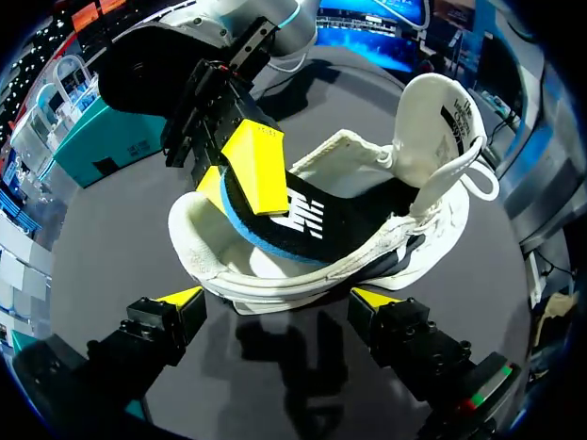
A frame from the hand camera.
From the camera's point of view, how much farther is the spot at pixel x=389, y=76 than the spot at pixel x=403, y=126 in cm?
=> 33.0
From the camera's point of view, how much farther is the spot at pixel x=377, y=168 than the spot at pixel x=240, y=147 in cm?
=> 5.7
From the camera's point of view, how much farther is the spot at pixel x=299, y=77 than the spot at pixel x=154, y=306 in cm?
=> 34.9
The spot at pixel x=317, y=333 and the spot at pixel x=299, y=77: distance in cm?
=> 52.2
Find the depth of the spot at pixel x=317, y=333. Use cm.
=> 16.2
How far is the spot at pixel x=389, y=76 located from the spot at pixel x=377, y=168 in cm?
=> 53.3
